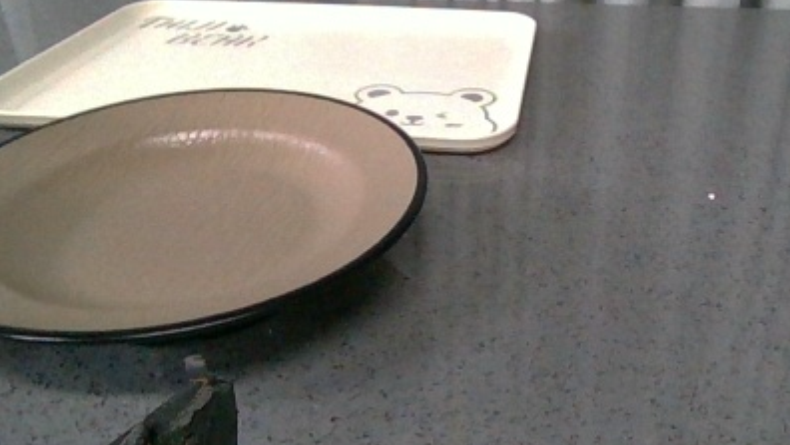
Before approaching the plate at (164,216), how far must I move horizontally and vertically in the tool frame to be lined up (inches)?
6.4 to the left, then 4.8 down
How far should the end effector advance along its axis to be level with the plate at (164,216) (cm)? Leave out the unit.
26.0
